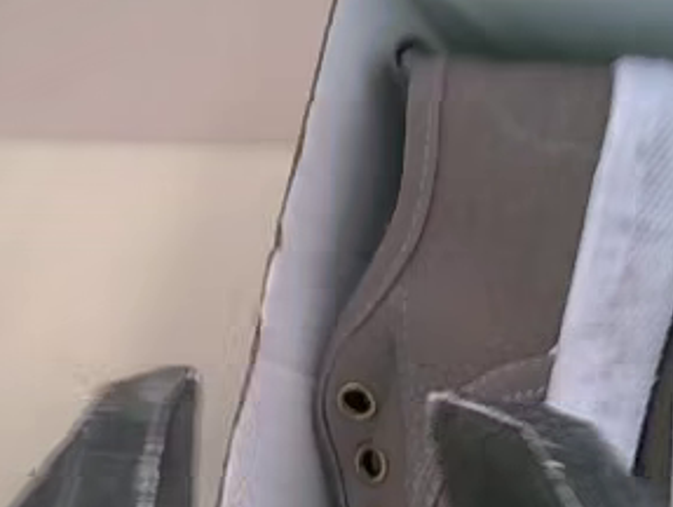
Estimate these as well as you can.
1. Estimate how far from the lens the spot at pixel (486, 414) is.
8.8cm
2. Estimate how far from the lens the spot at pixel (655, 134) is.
18.2cm
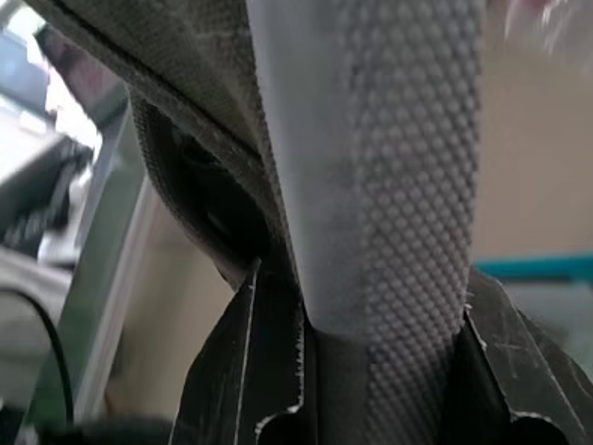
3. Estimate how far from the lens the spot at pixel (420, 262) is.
6.4cm
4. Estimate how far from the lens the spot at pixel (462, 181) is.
6.5cm
